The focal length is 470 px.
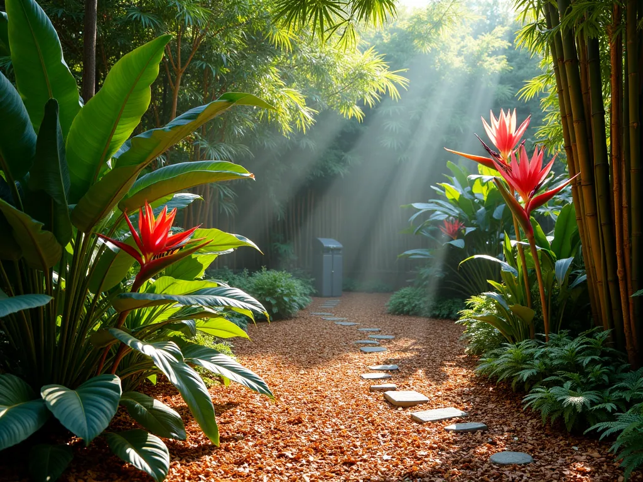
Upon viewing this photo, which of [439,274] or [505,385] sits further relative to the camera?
[439,274]

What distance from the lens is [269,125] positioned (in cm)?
653

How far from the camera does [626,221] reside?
2.01m

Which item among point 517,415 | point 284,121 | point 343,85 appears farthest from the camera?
point 343,85

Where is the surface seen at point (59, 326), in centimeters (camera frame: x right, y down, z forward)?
(-100, 33, 180)

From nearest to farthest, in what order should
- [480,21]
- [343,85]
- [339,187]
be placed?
[343,85], [339,187], [480,21]

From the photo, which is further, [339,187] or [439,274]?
[339,187]

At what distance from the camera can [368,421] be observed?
2.02 metres

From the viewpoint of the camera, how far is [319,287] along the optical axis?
25.7ft

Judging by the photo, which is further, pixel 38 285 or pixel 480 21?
pixel 480 21

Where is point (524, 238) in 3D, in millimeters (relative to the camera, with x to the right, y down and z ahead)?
(1649, -23, 3840)

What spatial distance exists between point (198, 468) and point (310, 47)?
15.9 ft

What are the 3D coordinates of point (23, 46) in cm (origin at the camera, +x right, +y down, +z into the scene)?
(-92, -60, 146)

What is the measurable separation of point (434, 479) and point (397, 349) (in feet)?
6.94

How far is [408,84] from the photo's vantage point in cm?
932

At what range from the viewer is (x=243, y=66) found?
452 centimetres

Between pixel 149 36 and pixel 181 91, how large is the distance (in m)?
0.83

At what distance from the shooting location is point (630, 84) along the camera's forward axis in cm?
198

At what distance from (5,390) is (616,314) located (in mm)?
2320

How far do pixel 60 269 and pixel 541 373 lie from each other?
201 cm

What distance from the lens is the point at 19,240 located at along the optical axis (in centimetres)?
131

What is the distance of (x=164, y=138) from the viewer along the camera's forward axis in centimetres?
142

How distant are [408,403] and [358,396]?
10.7 inches
